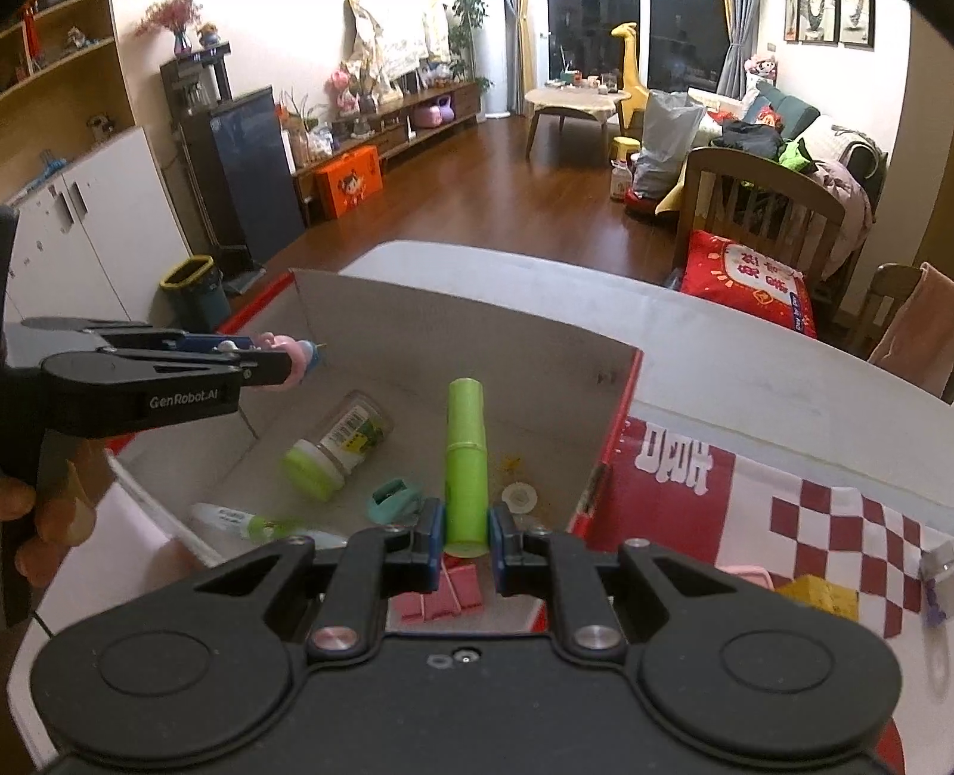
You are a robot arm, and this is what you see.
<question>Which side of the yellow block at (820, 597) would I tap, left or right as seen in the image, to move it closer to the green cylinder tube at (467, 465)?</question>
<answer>Right.</answer>
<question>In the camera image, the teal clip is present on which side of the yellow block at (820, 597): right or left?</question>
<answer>Left.</answer>
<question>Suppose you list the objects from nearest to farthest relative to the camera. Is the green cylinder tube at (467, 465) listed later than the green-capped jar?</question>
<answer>No.</answer>
